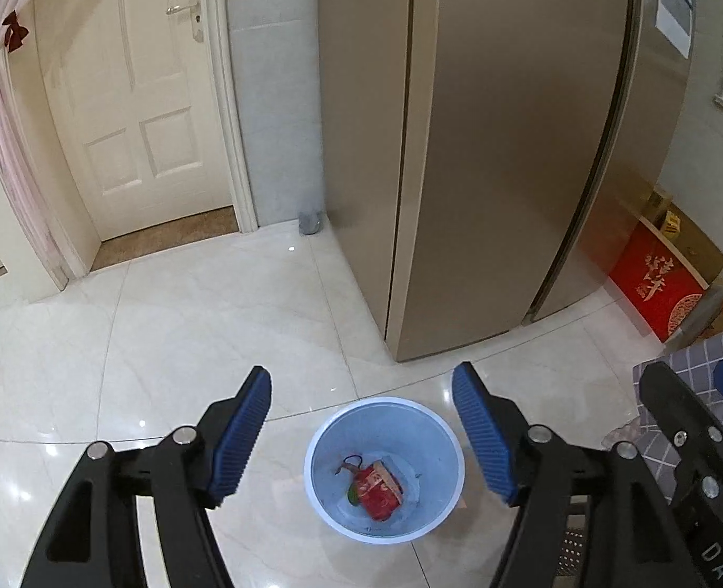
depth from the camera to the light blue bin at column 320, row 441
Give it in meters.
0.478
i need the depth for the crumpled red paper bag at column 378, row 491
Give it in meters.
0.563
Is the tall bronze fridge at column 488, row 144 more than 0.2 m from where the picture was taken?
yes
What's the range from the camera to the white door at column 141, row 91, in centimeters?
87.5
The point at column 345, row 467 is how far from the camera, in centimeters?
60.8
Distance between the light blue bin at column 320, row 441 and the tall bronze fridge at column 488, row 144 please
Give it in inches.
20.9
